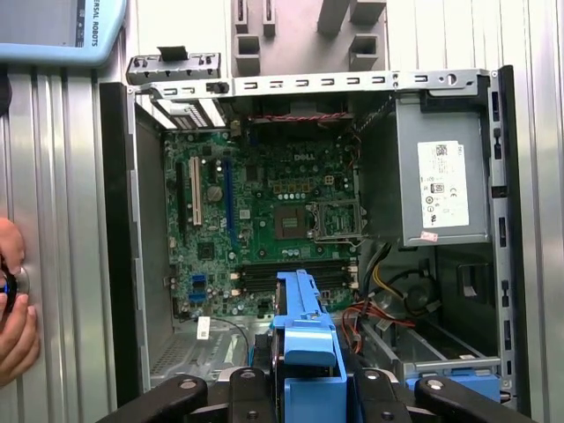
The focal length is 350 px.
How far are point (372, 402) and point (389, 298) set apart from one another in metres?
0.388

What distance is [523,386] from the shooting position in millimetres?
305

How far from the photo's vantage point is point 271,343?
140mm

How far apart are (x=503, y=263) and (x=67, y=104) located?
21.44 inches

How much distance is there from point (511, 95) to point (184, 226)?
0.375 m

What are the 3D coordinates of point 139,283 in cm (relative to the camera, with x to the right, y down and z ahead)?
(-12.2, 5.8, 29.8)

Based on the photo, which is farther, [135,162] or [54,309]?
[54,309]

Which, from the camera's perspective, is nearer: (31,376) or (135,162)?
(135,162)

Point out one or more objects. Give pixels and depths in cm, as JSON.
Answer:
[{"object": "disk", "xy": [303, 321], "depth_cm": 13.6}]

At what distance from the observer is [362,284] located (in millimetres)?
455

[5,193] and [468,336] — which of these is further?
[5,193]

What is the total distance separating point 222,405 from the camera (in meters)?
0.101

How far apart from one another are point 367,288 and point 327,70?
29.4 centimetres

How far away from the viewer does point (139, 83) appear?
0.338 meters

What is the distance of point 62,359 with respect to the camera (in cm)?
46.4

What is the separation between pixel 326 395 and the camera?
115mm

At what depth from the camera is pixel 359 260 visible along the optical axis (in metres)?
0.462

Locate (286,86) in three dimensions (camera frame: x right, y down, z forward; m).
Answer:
(0.004, -0.110, 0.296)
